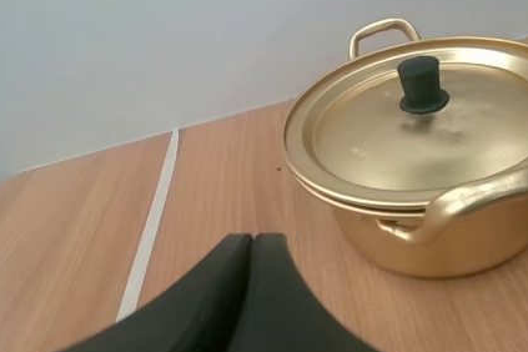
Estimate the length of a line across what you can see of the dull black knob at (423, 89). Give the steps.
Physical size ~ 3.2 cm
Edge pixels: (421, 56), (425, 114)
Apparent size = sqrt((425 - 421)**2 + (114 - 56)**2) = 58 px
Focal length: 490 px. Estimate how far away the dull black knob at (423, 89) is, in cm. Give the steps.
Depth = focal length * physical size / apparent size = 490 * 3.2 / 58 = 27.0 cm
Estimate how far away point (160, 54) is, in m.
0.454
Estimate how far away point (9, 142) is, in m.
0.494
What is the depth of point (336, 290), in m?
0.280
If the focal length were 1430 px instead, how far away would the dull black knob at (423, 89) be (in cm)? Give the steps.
Depth = focal length * physical size / apparent size = 1430 * 3.2 / 58 = 78.9 cm
